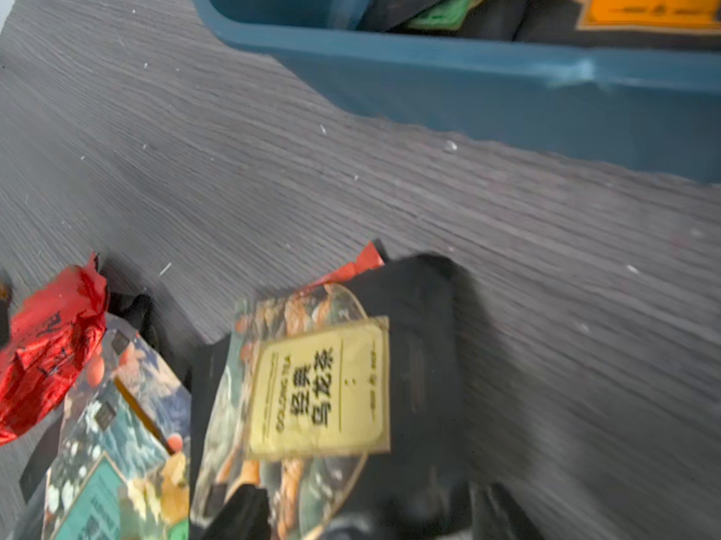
- depth of the surface at (559, 26)
Reply in plain English.
- About 113 mm from the camera.
- Of the surface at (184, 377) and the surface at (664, 194), which is a longer way from the camera? Reply in plain English.
- The surface at (184, 377), it's more distant.
- What's the distance from my viewpoint to the surface at (229, 521)? Reply in plain English.
- 76 mm from the camera.
- The surface at (293, 51) vs the surface at (331, 151): is the first one farther from the camera?
- No
- Tell me how far into the scene the surface at (535, 30) sits, measured from the camera. Reply in plain English.
- Looks like 118 mm.
